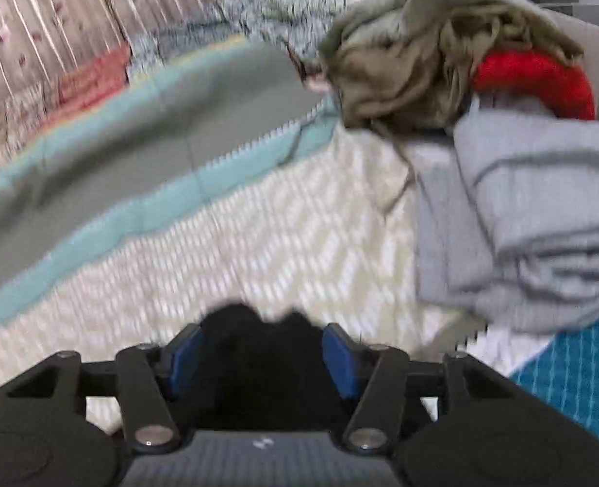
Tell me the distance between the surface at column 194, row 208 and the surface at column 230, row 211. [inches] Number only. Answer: 2
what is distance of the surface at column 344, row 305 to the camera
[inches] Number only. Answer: 9
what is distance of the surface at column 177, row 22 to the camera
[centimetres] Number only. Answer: 93
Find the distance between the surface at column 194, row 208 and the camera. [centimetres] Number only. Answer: 38
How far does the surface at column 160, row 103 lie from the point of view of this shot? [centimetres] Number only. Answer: 55
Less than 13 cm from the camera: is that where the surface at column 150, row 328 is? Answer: No
